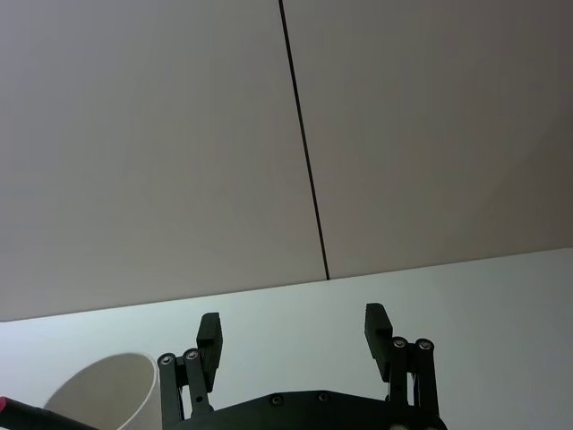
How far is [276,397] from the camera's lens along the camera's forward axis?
0.112 m

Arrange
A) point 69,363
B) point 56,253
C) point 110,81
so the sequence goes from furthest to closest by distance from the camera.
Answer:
point 56,253, point 69,363, point 110,81

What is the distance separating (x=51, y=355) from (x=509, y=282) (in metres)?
0.643

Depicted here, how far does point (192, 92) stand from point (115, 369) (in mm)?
314

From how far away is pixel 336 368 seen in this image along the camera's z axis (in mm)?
397

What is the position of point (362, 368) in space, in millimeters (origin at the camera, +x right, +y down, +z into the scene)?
(87, 171, 391)

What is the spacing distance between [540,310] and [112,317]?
595 millimetres

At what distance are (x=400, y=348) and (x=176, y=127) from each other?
0.397 metres

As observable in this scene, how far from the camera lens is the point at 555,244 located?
498 mm

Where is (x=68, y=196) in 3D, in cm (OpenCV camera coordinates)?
(-30.9, -2.7, 50.1)

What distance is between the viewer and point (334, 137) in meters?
0.448

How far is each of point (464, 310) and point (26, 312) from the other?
685 mm

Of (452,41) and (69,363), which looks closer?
(452,41)

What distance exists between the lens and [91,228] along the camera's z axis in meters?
0.523

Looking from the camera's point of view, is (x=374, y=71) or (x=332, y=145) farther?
(x=332, y=145)

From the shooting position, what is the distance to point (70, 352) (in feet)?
1.644

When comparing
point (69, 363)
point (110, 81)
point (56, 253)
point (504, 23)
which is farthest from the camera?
point (56, 253)

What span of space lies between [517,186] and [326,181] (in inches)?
9.99

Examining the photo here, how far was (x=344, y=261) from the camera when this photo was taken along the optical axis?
52.8 cm

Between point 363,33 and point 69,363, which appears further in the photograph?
point 69,363

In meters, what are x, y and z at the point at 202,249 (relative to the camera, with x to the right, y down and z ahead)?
(-0.122, 0.051, 0.530)

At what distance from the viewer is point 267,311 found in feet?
1.649

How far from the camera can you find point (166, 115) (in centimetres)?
44.6
